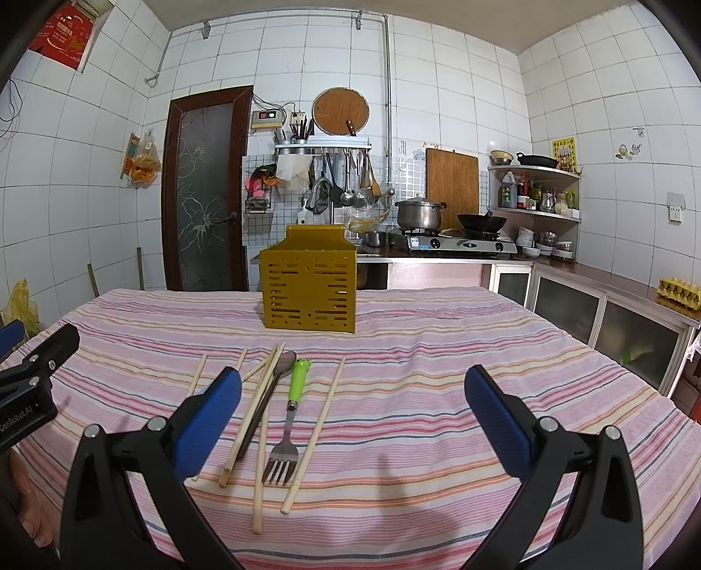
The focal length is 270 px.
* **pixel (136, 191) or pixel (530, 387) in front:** pixel (530, 387)
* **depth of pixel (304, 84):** 4.7 ft
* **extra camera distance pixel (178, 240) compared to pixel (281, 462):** 4.6 ft
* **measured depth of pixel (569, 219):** 4.4 ft
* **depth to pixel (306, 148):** 4.9 ft
